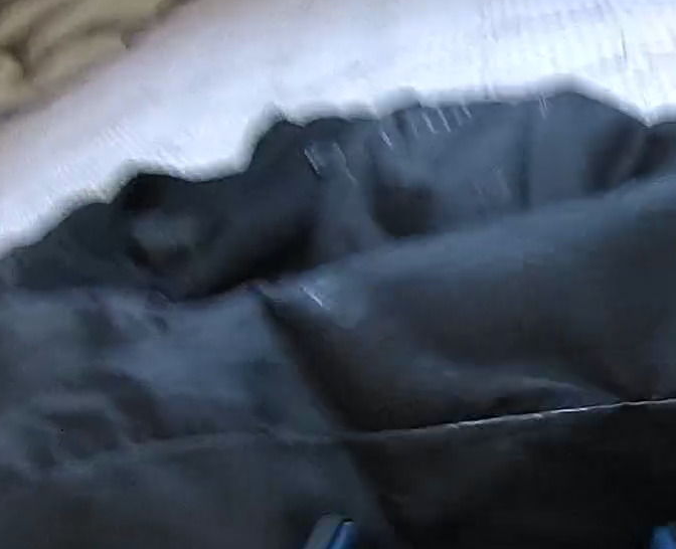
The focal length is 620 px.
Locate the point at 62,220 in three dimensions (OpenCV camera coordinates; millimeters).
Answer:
(-158, -35, 330)

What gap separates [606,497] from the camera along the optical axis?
0.105 m

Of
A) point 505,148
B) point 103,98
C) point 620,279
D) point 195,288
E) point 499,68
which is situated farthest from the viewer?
point 103,98

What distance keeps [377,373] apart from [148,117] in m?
0.416

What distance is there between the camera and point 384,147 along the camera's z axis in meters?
0.227

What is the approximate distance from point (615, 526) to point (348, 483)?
0.056 metres

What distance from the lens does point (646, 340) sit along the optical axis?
0.104 meters

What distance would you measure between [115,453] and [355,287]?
0.233 feet

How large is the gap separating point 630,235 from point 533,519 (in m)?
0.059

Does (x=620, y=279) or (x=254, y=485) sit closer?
(x=620, y=279)

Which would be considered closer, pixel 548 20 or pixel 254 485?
pixel 254 485

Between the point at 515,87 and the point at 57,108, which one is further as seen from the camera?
the point at 57,108

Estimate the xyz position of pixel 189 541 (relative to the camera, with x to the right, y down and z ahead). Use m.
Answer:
(-0.035, 0.057, 0.126)

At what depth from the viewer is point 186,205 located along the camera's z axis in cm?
32.1

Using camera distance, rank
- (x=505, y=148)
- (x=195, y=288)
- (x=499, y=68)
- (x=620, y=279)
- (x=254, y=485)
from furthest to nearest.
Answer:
(x=499, y=68)
(x=195, y=288)
(x=505, y=148)
(x=254, y=485)
(x=620, y=279)

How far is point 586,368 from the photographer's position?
10.7cm

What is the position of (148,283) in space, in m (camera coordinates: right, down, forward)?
(-0.088, 0.001, 0.279)

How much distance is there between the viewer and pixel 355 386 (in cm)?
12.5

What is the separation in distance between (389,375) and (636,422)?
49 millimetres

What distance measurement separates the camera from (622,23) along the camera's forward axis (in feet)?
0.973

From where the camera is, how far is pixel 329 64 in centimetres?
39.8

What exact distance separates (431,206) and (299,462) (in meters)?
0.098

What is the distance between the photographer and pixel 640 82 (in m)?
0.251
